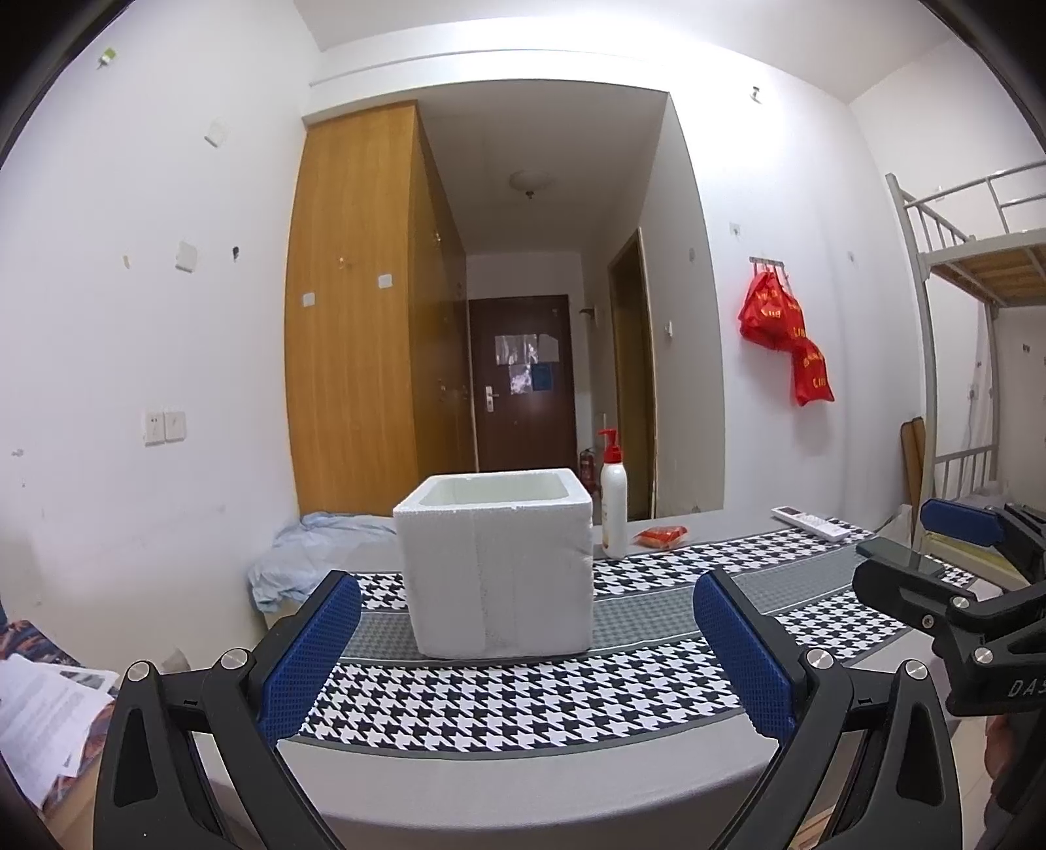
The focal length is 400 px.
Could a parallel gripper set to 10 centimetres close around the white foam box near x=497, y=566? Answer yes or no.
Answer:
no
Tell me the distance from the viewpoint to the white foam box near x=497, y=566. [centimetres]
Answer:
35 centimetres
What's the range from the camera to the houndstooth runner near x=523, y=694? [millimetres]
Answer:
311 millimetres
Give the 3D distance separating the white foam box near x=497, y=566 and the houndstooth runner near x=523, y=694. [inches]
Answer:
5 inches
